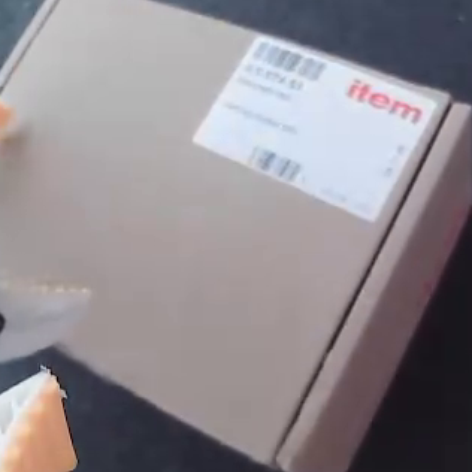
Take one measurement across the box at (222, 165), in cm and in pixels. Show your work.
Real size ≈ 12.3 cm
Edge pixels: (115, 381), (284, 41)
Size in the image = sqrt((284 - 115)^2 + (381 - 41)^2) = 380 px
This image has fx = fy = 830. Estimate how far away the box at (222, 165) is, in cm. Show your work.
Depth = focal length * real size / size in the image = 830 * 12.3 / 380 = 26.9 cm
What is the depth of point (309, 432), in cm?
23.3
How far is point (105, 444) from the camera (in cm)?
33.1
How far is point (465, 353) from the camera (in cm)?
32.2
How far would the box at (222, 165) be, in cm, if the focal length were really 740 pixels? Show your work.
Depth = focal length * real size / size in the image = 740 * 12.3 / 380 = 24.0 cm
